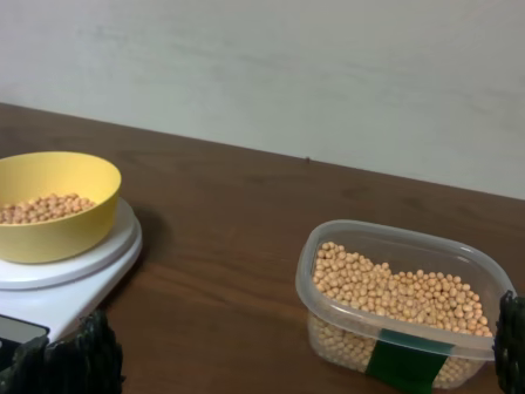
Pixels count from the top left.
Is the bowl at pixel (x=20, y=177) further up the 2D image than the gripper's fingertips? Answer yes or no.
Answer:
Yes.
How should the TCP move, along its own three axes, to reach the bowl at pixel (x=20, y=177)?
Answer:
Left by 9.7 in, down by 1.7 in and forward by 9.6 in.
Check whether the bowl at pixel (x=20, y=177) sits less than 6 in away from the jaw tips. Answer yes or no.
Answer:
No.
